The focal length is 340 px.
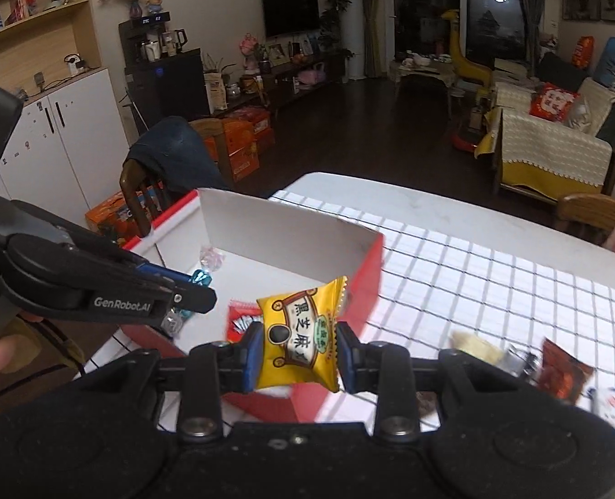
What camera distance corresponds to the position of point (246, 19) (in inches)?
106.30

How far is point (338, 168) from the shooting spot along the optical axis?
226.7 cm

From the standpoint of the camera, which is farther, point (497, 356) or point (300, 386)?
point (497, 356)

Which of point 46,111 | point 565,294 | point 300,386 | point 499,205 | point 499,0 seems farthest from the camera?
point 499,0

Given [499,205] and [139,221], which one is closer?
[139,221]

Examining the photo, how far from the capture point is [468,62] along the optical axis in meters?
3.632

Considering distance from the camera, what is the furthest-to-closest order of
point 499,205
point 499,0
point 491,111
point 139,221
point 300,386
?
point 499,0 → point 491,111 → point 499,205 → point 139,221 → point 300,386

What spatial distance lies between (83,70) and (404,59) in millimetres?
2951

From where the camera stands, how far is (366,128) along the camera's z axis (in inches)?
111.14

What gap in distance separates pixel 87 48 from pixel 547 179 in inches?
113.31

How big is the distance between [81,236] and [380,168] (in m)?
2.209

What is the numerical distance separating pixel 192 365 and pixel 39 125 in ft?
6.364

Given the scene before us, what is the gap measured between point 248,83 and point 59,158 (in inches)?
73.73

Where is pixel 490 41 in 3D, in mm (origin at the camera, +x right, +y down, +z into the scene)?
(2487, -2816, 3434)

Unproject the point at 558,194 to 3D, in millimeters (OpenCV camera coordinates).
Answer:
(1481, -326, 1572)

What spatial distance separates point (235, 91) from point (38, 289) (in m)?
3.002

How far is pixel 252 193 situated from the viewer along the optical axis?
2.097 metres

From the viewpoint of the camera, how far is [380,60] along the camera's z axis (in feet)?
13.865

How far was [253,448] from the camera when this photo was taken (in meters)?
0.051

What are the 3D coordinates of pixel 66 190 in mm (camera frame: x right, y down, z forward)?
(-1360, -339, 1544)

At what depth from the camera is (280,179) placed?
2.213m

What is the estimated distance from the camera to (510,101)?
79.89 inches
